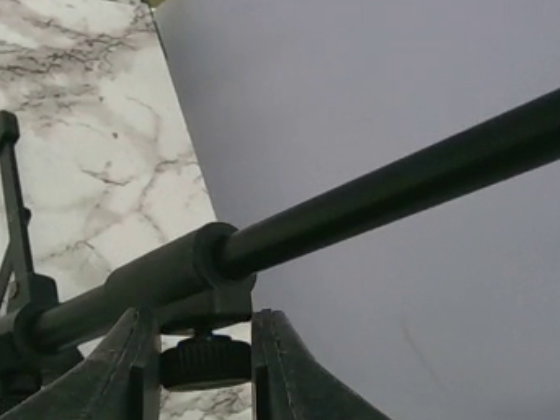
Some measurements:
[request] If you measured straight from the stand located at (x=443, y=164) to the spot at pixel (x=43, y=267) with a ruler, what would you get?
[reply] 8.9 in
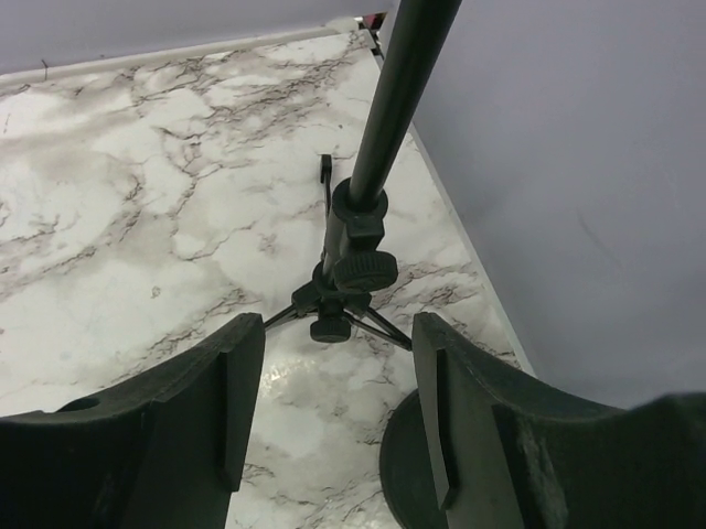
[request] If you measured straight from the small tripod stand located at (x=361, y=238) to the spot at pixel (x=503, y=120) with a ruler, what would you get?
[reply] 8.9 in
